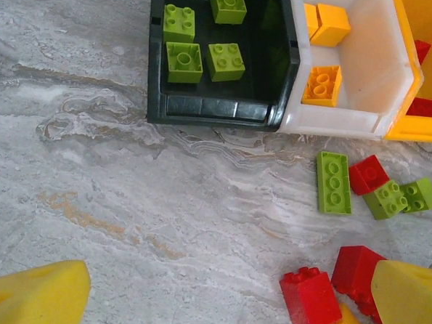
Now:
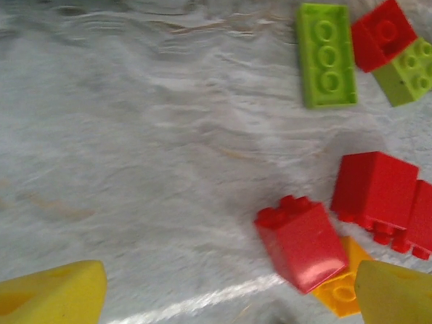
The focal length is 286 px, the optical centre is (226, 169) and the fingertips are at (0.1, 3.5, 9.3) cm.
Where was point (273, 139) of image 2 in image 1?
[297, 228]
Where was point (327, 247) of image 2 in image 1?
[328, 303]
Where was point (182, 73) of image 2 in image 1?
[248, 180]
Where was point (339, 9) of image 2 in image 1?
[342, 157]
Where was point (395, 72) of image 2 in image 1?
[376, 198]
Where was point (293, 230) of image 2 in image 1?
[307, 287]
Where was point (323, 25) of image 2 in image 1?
[333, 164]
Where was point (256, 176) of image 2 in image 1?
[284, 251]
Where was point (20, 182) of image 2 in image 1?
[148, 229]
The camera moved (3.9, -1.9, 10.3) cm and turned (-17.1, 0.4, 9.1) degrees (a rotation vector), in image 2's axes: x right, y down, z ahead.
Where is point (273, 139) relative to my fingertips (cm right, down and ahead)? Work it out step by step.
Same point in image 1: (297, 228)
Lens distortion: small
Without the rotation = (297, 228) rotated by (17.1, -0.4, -9.1) degrees = (296, 130)
Parallax in x = 296 - 273 = 23 px
Pixels from centre = 296 - 226 = 70 px
Depth = (focal length * move right - pixels from centre * move ahead) / parallax = (286 * 3.9 - 70 * 10.3) / 23 = (1115.4 - 721) / 23 = 394.4 / 23 = 17.1 cm
Right of the camera = (x - centre x) * depth / focal length = (273 - 226) * 17.1 / 286 = 2.8 cm
Down from the camera = (y - centre y) * depth / focal length = (139 - 169) * 17.1 / 286 = -1.8 cm
From the fingertips = (right, down, depth) - fingertips = (2.8, -1.8, 17.1) - (0.1, 3.5, 9.3) = (2.7, -5.3, 7.8) cm
Between the fingers? no
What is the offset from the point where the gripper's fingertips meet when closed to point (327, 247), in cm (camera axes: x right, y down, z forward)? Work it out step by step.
Same point in image 1: (328, 303)
Lens distortion: small
Without the rotation = (328, 303) rotated by (17.1, -0.4, -9.1) degrees = (330, 194)
Parallax in y = 194 - 247 = -53 px
Pixels from centre = 194 - 169 = 25 px
Depth = (focal length * move down - pixels from centre * move ahead) / parallax = (286 * (-1.9) - 25 * 10.3) / (-53) = (-543.4 - 257.5) / (-53) = -800.9 / (-53) = 15.1 cm
Right of the camera = (x - centre x) * depth / focal length = (327 - 226) * 15.1 / 286 = 5.3 cm
Down from the camera = (y - centre y) * depth / focal length = (247 - 169) * 15.1 / 286 = 4.1 cm
From the fingertips = (right, down, depth) - fingertips = (5.3, 4.1, 15.1) - (0.1, 3.5, 9.3) = (5.2, 0.6, 5.8) cm
Between the fingers? no
